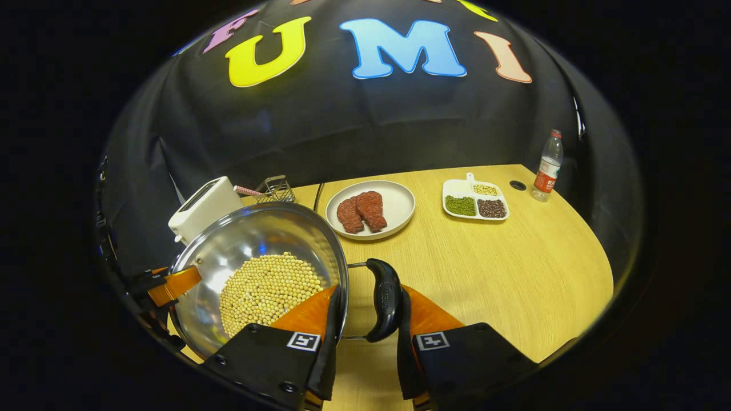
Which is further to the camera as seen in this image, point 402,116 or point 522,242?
point 402,116

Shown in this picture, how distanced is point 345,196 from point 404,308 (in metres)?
0.41

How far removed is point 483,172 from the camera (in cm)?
51.8

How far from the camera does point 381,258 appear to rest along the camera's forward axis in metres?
0.33

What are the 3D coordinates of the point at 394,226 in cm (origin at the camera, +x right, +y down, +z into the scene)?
(5.3, 3.8, 35.1)

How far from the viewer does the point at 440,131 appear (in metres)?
0.50

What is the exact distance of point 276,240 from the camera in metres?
0.24

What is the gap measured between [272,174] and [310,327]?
66.3cm

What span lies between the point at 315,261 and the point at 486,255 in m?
0.29

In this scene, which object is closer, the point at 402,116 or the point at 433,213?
the point at 433,213

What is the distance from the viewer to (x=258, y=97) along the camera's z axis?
41.1 cm

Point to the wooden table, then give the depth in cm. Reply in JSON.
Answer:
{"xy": [514, 268], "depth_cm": 23.5}

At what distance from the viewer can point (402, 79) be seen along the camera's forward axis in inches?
15.69

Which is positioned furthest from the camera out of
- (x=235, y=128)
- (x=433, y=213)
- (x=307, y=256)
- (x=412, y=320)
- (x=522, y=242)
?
(x=235, y=128)

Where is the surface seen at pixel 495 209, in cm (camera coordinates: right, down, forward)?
(30.1, -0.2, 35.3)

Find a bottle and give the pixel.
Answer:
[547,165]

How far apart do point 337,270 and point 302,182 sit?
562 mm

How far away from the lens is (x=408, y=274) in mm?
291

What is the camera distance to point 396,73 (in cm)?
38.8
